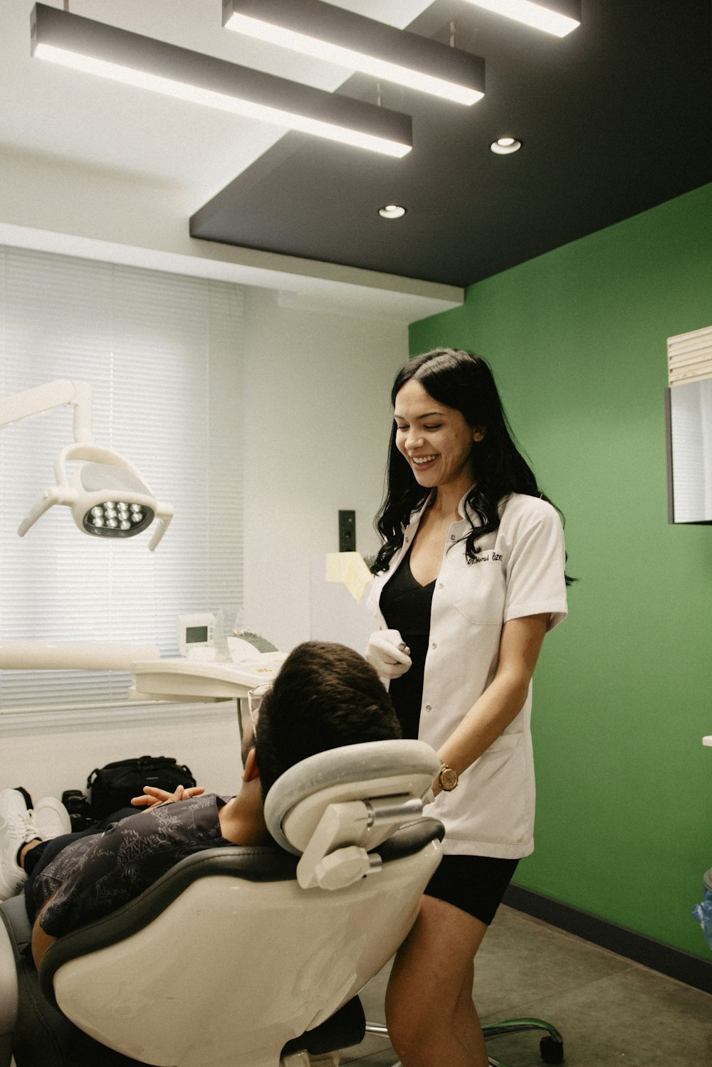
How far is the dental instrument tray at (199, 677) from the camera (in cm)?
217.8
